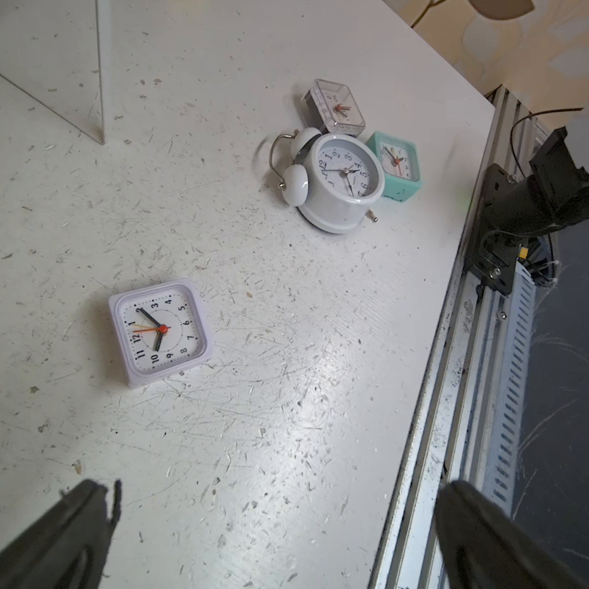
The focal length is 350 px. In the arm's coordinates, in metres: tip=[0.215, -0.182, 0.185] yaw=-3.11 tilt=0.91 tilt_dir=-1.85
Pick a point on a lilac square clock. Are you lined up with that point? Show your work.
Lilac square clock: at (159, 333)
Where the gripper would land if it went straight down: (184, 470)
Gap right in the picture ≈ -0.027 m
Gap up in the picture ≈ 0.083 m
Picture right, in the arm's axes = (cos(yaw), sin(yaw)) = (cos(-3.11), sin(-3.11)) = (-1.000, -0.032)
Picture up, in the arm's axes = (-sin(yaw), cos(yaw)) = (0.032, -1.000)
Move = gap right · picture right + gap up · picture up = -0.027 · (-1.000, -0.032) + 0.083 · (0.032, -1.000) = (0.030, -0.082) m
Goal = tip + move = (0.215, -0.182) + (0.030, -0.082) = (0.245, -0.264) m
Length of the move = √(0.030² + (-0.082)²) = 0.087 m
Lined up (within 0.02 m)? 0.087 ≥ 0.02, so no
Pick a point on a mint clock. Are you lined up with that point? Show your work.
Mint clock: at (398, 166)
Where the gripper would land if it went straight down: (184, 470)
Gap right in the picture ≈ 0.207 m
Gap up in the picture ≈ 0.291 m
Picture right, in the arm's axes = (cos(yaw), sin(yaw)) = (cos(-3.11), sin(-3.11)) = (-1.000, -0.032)
Picture up, in the arm's axes = (-sin(yaw), cos(yaw)) = (0.032, -1.000)
Move = gap right · picture right + gap up · picture up = 0.207 · (-1.000, -0.032) + 0.291 · (0.032, -1.000) = (-0.198, -0.298) m
Goal = tip + move = (0.215, -0.182) + (-0.198, -0.298) = (0.017, -0.480) m
Length of the move = √((-0.198)² + (-0.298)²) = 0.358 m
Lined up (within 0.02 m)? 0.358 ≥ 0.02, so no
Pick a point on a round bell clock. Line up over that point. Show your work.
Round bell clock: at (343, 183)
Where the gripper would land if it went straight down: (184, 470)
Gap right in the picture ≈ 0.126 m
Gap up in the picture ≈ 0.239 m
Picture right, in the arm's axes = (cos(yaw), sin(yaw)) = (cos(-3.11), sin(-3.11)) = (-1.000, -0.032)
Picture up, in the arm's axes = (-sin(yaw), cos(yaw)) = (0.032, -1.000)
Move = gap right · picture right + gap up · picture up = 0.126 · (-1.000, -0.032) + 0.239 · (0.032, -1.000) = (-0.118, -0.243) m
Goal = tip + move = (0.215, -0.182) + (-0.118, -0.243) = (0.097, -0.425) m
Length of the move = √((-0.118)² + (-0.243)²) = 0.270 m
Lined up before the move (within 0.02 m)? 0.270 ≥ 0.02, so no
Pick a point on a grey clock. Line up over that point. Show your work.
Grey clock: at (334, 106)
Where the gripper would land if it went straight down: (184, 470)
Gap right in the picture ≈ 0.124 m
Gap up in the picture ≈ 0.334 m
Picture right, in the arm's axes = (cos(yaw), sin(yaw)) = (cos(-3.11), sin(-3.11)) = (-1.000, -0.032)
Picture up, in the arm's axes = (-sin(yaw), cos(yaw)) = (0.032, -1.000)
Move = gap right · picture right + gap up · picture up = 0.124 · (-1.000, -0.032) + 0.334 · (0.032, -1.000) = (-0.113, -0.338) m
Goal = tip + move = (0.215, -0.182) + (-0.113, -0.338) = (0.102, -0.520) m
Length of the move = √((-0.113)² + (-0.338)²) = 0.356 m
Lined up before the move (within 0.02 m)? 0.356 ≥ 0.02, so no
